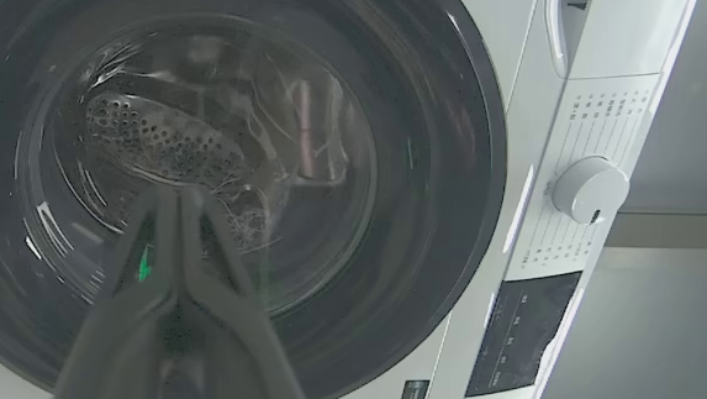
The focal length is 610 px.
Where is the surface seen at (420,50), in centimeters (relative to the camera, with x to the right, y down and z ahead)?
(4.5, -10.3, 44.1)

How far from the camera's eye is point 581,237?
0.63 meters

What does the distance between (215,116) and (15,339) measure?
0.878 ft

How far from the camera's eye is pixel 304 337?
585 mm

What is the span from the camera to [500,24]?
466 millimetres

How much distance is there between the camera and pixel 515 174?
553 mm

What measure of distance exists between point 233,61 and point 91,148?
0.501 ft

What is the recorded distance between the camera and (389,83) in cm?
47.0

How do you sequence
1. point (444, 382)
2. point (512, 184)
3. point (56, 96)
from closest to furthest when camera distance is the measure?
point (56, 96) → point (512, 184) → point (444, 382)

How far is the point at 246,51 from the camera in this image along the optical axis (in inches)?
18.55

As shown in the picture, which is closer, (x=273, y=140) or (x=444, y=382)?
(x=273, y=140)

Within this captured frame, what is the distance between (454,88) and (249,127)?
6.73 inches

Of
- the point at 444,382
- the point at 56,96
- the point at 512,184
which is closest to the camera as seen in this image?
the point at 56,96

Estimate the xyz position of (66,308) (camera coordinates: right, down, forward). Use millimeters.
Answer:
(-255, 102, 523)

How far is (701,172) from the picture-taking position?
68.20 inches

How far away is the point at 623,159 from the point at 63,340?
1.674ft

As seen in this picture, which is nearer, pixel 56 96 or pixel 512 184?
pixel 56 96

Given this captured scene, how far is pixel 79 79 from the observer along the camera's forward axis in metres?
0.46

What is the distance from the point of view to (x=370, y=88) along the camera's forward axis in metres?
0.48

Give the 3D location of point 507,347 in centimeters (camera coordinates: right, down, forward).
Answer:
(14.8, 14.7, 69.5)

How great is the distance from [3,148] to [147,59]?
13.7 cm

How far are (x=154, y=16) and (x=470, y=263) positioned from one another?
1.035ft
